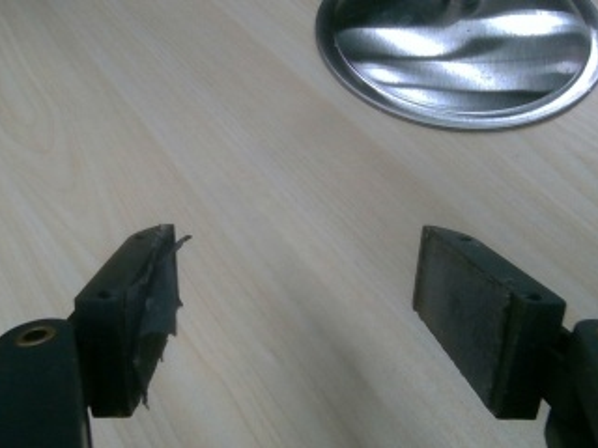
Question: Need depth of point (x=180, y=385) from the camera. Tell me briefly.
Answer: Point (x=180, y=385) lies at roughly 144 millimetres from the camera.

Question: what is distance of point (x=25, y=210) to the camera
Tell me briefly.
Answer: The camera sees point (x=25, y=210) at a depth of 177 millimetres.

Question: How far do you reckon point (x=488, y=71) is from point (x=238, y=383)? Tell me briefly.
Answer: The Euclidean distance from point (x=488, y=71) to point (x=238, y=383) measures 184 millimetres.

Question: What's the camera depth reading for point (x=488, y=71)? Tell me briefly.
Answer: Seen from the camera, point (x=488, y=71) lies at a depth of 206 millimetres.

